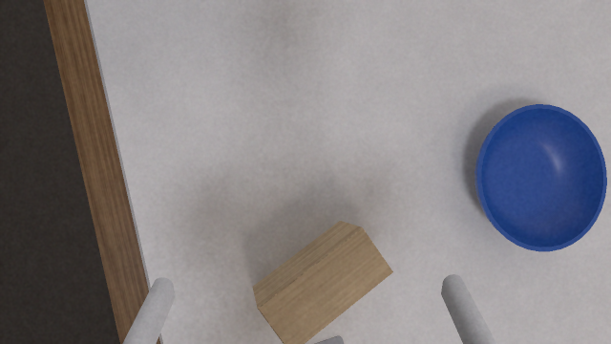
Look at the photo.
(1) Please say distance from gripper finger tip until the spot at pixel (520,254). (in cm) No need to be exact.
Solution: 23 centimetres.
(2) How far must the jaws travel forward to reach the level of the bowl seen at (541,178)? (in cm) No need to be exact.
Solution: 16 centimetres.
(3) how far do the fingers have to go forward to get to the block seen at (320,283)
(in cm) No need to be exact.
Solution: 7 centimetres.
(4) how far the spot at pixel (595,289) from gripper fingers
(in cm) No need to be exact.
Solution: 29 centimetres.
